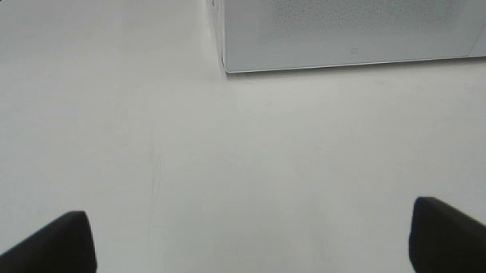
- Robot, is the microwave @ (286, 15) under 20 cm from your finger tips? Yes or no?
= no
